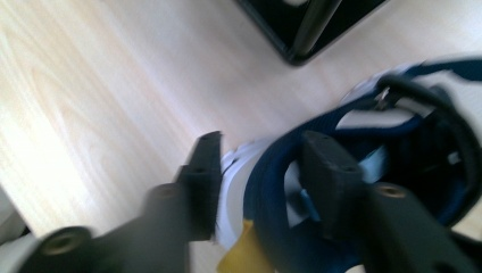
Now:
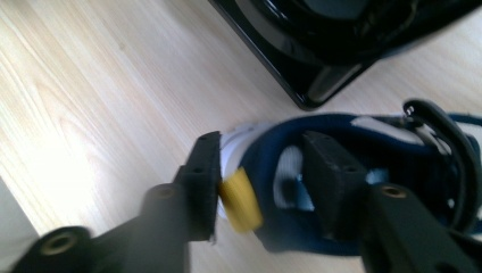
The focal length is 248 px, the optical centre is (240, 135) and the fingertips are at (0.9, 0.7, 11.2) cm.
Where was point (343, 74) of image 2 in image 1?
[328, 15]
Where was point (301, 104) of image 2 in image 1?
[289, 58]
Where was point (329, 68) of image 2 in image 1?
[314, 7]
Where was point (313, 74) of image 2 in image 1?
[299, 19]
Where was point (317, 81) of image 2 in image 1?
[303, 28]
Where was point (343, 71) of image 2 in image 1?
[328, 11]
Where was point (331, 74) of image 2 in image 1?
[316, 17]
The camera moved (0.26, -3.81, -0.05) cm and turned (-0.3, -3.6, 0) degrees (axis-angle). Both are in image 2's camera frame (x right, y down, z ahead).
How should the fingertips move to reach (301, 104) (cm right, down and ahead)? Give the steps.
In image 1: (289, 58)
Lens distortion: small
With the camera's turn undone = (289, 58) rotated by (0.3, 3.6, 0) degrees = (306, 55)
Disparity in y = 55 - 104 = -49 px
Pixels from centre = 55 - 135 = -80 px
Depth = (focal length * move down - pixels from centre * move ahead) / disparity = (248 * (-3.81) - (-80) * (-0.05)) / (-49) = (-944.88 - 4) / (-49) = -948.88 / (-49) = 19.4 cm
Right of the camera = (x - centre x) * depth / focal length = (301 - 240) * 19.4 / 248 = 4.8 cm
Down from the camera = (y - centre y) * depth / focal length = (104 - 135) * 19.4 / 248 = -2.4 cm
From the fingertips = (right, down, depth) - fingertips = (4.8, -2.4, 19.4) - (0.9, 0.7, 11.2) = (3.9, -3.1, 8.2) cm
Between the fingers? no
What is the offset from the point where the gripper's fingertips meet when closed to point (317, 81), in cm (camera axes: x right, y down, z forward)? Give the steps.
In image 1: (303, 28)
Lens distortion: small
With the camera's turn undone = (303, 28) rotated by (0.3, 3.6, 0) degrees = (320, 24)
Disparity in y = 24 - 81 = -57 px
Pixels from centre = 24 - 135 = -111 px
Depth = (focal length * move down - pixels from centre * move ahead) / disparity = (248 * (-3.81) - (-111) * (-0.05)) / (-57) = (-944.88 - 5.55) / (-57) = -950.43 / (-57) = 16.7 cm
Right of the camera = (x - centre x) * depth / focal length = (317 - 240) * 16.7 / 248 = 5.2 cm
Down from the camera = (y - centre y) * depth / focal length = (81 - 135) * 16.7 / 248 = -3.6 cm
From the fingertips = (right, down, depth) - fingertips = (5.2, -3.6, 16.7) - (0.9, 0.7, 11.2) = (4.3, -4.3, 5.5) cm
Between the fingers? no
